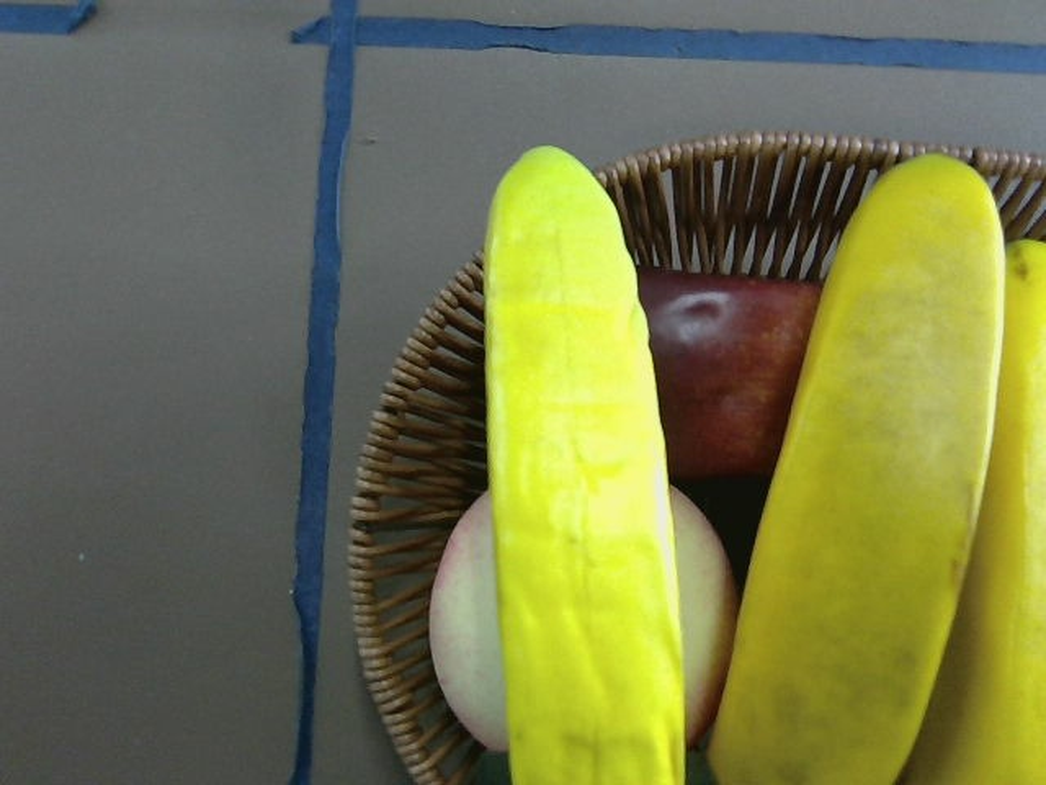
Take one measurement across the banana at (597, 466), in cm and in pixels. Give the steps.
Real span ≈ 3.3 cm
Opposite edges: (489, 474), (663, 462)
Span in the image = √((663 − 489)² + (474 − 462)²) = 174 px
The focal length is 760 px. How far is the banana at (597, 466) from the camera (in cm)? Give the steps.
Depth = focal length × real span / span in the image = 760 × 3.3 / 174 = 14.4 cm
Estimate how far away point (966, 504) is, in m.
0.143
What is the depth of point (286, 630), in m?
0.254
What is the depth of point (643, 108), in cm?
25.4
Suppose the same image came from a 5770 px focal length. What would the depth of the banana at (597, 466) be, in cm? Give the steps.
Depth = focal length × real span / span in the image = 5770 × 3.3 / 174 = 109.4 cm
